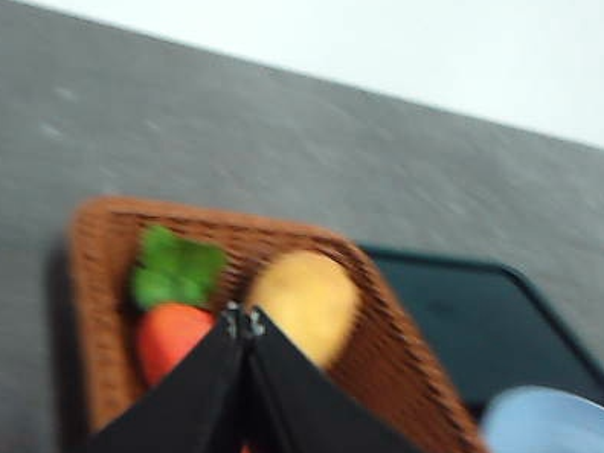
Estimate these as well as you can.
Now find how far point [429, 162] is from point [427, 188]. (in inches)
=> About 2.9 in.
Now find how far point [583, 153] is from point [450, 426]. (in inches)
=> About 34.4 in.
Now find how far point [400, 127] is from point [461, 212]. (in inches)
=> About 7.0 in.
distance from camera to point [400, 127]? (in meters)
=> About 0.877 m.
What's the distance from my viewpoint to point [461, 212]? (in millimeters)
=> About 743 mm.
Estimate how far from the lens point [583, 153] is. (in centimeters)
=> About 113.1 cm.
